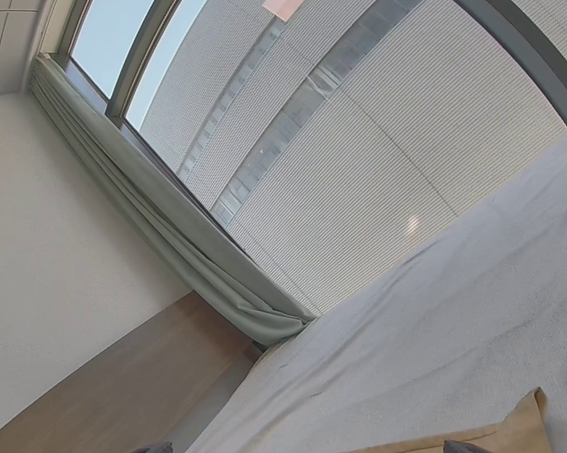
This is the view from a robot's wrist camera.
<question>depth of the point at column 207, row 42
Report lengths in cm. Say it as you would aloud.</question>
<answer>one hundred twenty-six centimetres</answer>
<question>how much behind the point at column 469, row 294 is the point at column 362, row 153
Report lengths in cm. Say it as you would aloud.</question>
<answer>sixty-seven centimetres</answer>
<question>What's the distance to the point at column 305, row 243 from the camera position? Report lengths in cm. Say it as you would aloud.</question>
<answer>one hundred twenty-four centimetres</answer>
